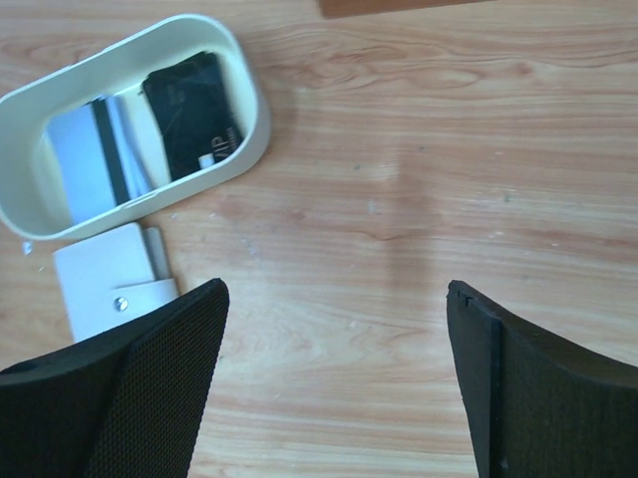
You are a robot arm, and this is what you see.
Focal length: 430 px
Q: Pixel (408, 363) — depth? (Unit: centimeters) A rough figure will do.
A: 29 centimeters
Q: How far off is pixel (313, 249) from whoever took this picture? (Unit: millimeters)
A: 302 millimeters
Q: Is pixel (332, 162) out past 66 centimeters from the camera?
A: nope
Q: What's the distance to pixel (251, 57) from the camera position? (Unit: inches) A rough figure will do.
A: 12 inches
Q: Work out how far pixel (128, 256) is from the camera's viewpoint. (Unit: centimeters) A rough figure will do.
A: 31 centimeters
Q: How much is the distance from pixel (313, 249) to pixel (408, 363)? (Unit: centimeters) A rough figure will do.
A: 10 centimeters
